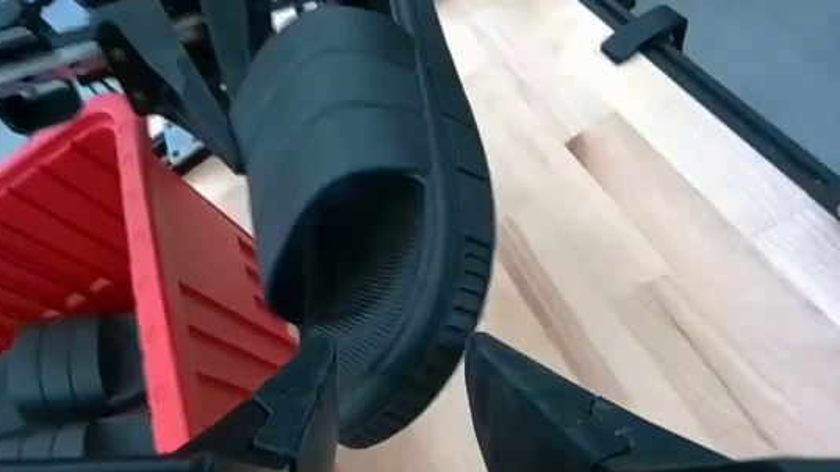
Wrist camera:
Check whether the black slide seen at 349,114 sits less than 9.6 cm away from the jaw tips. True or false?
True.
